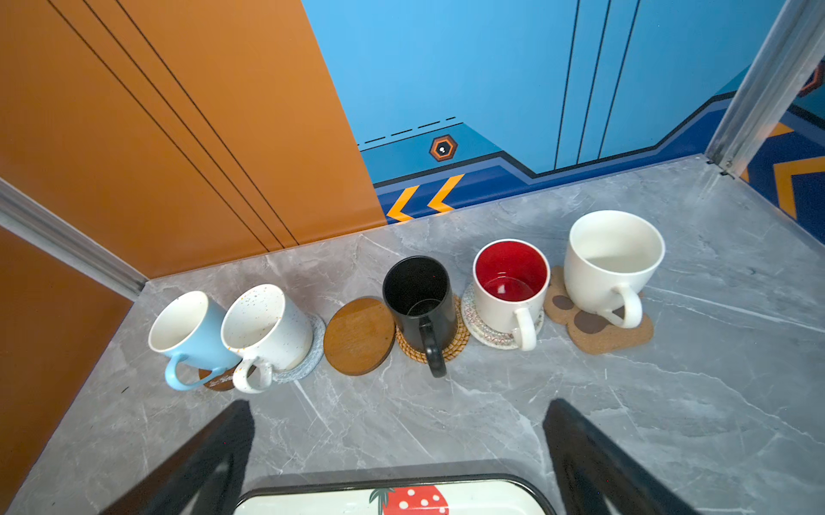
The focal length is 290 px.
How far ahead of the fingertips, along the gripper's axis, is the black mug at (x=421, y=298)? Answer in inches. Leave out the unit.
11.1
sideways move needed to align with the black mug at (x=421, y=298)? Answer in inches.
right 1.3
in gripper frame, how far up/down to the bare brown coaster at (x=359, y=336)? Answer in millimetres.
down 209
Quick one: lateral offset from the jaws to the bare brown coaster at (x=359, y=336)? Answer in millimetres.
left 59
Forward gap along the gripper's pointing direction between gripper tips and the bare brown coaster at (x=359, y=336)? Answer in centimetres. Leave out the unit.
26.3
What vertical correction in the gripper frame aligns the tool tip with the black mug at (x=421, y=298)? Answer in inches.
down 6.3
